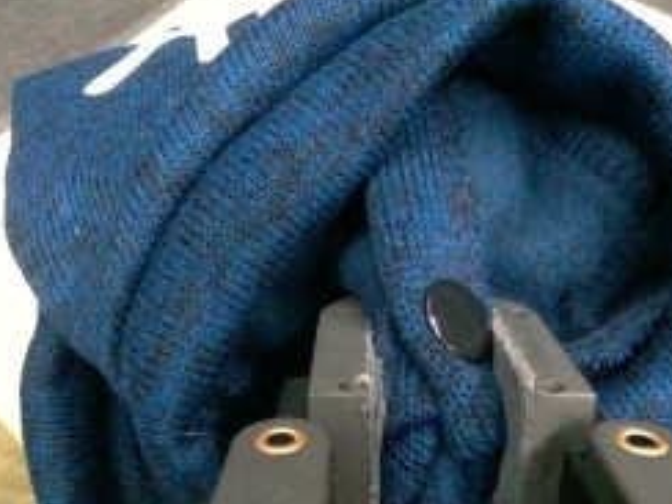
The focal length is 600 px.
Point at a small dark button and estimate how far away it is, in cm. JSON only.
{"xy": [455, 312], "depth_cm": 9.0}
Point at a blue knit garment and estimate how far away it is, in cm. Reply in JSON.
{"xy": [433, 130], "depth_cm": 9.2}
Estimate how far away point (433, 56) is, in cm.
8.3
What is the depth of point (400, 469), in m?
0.089
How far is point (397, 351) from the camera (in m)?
0.092
